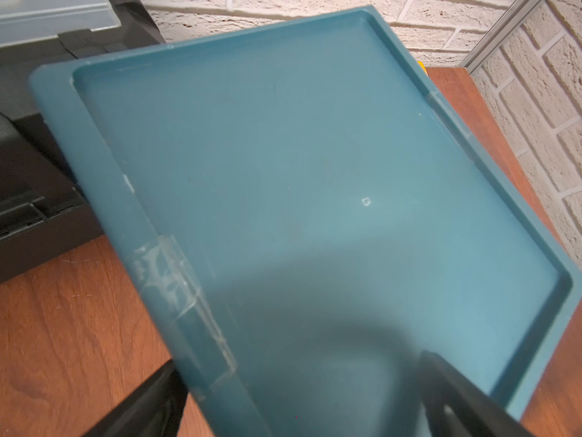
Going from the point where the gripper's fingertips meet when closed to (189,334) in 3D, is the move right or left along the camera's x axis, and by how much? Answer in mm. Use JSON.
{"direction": "left", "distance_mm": 38}

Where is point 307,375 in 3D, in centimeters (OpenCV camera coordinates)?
(0.6, 5.3, 8.7)

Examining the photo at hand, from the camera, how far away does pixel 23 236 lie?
21.5 centimetres

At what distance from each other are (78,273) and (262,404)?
291mm

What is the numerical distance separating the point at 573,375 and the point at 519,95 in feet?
1.684

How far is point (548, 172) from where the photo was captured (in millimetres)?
485

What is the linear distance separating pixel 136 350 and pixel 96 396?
4.5 centimetres

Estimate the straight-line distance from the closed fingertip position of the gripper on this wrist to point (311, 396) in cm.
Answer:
1.2

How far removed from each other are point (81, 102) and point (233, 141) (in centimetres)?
5.8

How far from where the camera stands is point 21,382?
241mm

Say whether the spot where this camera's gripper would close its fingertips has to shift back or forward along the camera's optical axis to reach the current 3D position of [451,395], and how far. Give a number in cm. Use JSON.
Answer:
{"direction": "back", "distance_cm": 1.7}

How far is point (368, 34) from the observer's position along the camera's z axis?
0.163 metres

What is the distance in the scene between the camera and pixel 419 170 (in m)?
0.129

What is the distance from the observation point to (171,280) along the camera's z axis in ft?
0.276

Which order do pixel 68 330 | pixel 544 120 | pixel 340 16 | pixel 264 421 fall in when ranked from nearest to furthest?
1. pixel 264 421
2. pixel 340 16
3. pixel 68 330
4. pixel 544 120

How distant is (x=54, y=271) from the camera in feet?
0.895

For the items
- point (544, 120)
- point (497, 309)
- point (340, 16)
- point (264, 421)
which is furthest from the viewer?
point (544, 120)

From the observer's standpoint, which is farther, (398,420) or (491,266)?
(491,266)

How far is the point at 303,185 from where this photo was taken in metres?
0.113

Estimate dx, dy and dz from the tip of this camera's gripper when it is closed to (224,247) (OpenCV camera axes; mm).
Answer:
(-32, -40, 2)

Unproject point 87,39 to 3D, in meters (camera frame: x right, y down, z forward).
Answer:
(-0.123, -0.102, 0.159)

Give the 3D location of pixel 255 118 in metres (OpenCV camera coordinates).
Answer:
(-0.017, -0.045, 0.121)

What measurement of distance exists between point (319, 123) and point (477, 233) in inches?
3.95

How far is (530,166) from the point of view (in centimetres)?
51.1

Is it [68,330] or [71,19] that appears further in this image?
[68,330]

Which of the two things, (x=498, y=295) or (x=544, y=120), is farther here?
(x=544, y=120)

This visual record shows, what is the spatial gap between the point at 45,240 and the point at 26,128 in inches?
5.10
